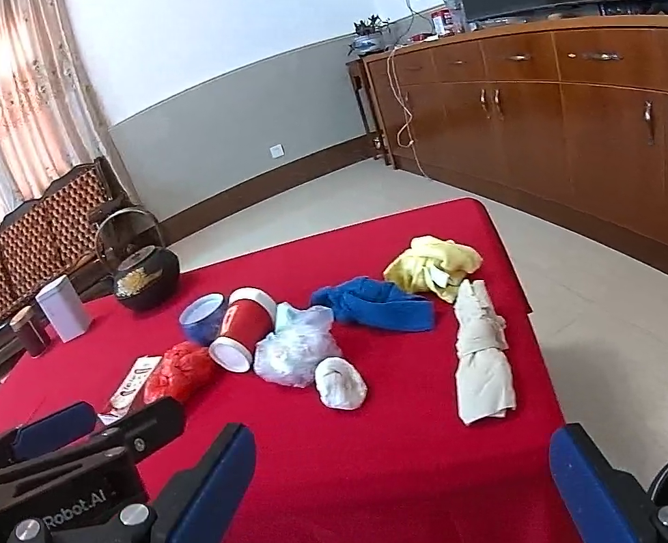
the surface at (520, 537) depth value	11.4 in.
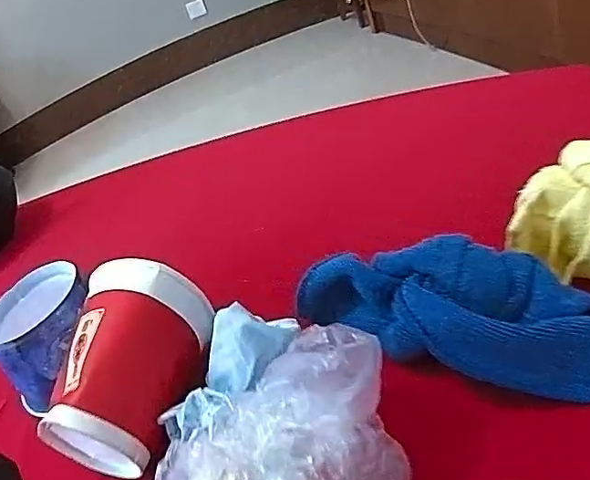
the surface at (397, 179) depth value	14.3 in.
